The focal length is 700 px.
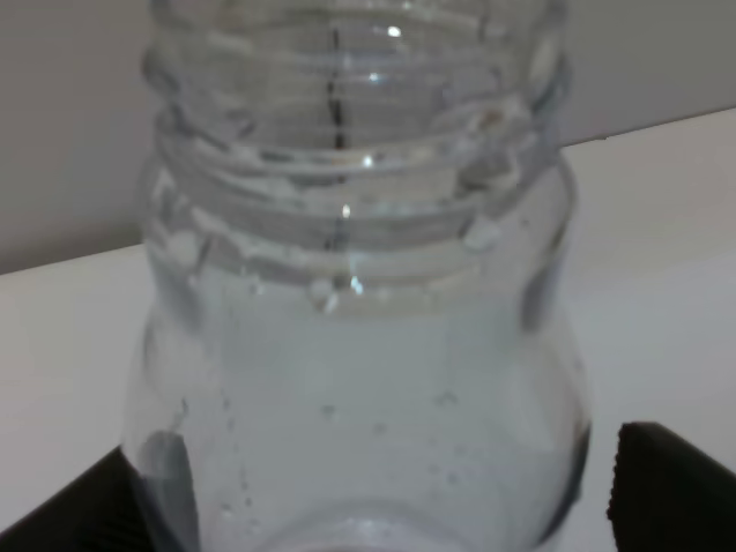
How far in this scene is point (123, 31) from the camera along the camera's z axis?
26.6 centimetres

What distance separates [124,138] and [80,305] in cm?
7.5

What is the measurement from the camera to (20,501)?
0.643ft

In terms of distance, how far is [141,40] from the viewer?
0.272m

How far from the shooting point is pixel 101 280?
0.933 feet

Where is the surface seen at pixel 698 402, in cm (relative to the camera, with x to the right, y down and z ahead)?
(10.0, 3.8, 21.4)

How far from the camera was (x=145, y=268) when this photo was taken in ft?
0.948

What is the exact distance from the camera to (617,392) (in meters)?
0.219

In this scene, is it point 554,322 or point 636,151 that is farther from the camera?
point 636,151

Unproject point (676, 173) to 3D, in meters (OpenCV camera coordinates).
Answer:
(0.146, -0.048, 0.333)

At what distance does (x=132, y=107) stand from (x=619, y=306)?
0.208 meters

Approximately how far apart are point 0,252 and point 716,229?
305 mm

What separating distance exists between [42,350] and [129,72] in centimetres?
11.3

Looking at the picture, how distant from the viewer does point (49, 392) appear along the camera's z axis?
0.232 metres

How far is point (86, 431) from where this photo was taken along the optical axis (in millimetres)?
217

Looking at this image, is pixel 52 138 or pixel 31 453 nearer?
pixel 31 453

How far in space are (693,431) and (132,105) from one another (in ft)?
0.786

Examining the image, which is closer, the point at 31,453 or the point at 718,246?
the point at 31,453

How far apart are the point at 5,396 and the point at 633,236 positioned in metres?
0.243

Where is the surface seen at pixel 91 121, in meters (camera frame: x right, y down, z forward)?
(-0.113, -0.063, 0.292)

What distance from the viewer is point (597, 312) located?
0.252 metres
